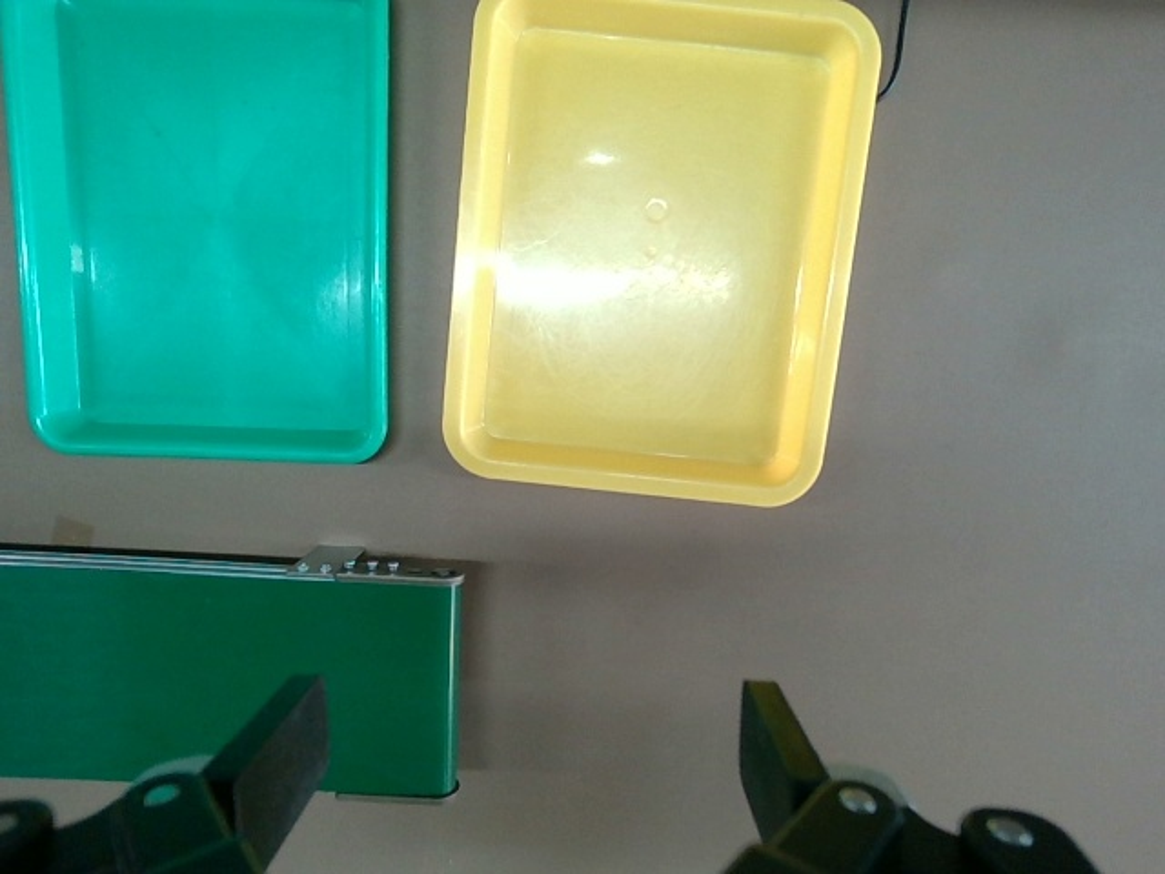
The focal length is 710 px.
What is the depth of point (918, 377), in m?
0.508
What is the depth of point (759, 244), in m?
0.494
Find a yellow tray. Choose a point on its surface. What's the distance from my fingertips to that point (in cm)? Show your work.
Where the fingertips would meet: at (541, 696), depth ≈ 16.4 cm
Yellow tray: at (665, 150), depth ≈ 48.6 cm
Forward = object depth - fingertip depth = 48.6 - 16.4 = 32.2 cm
Right of the fingertips ≈ 6.5 cm
Down from the fingertips ≈ -26.1 cm
Total distance = sqrt(forward^2 + right^2 + down^2) = sqrt(32.2^2 + 6.5^2 + (-26.1)^2) = 42.0 cm
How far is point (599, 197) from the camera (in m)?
0.491
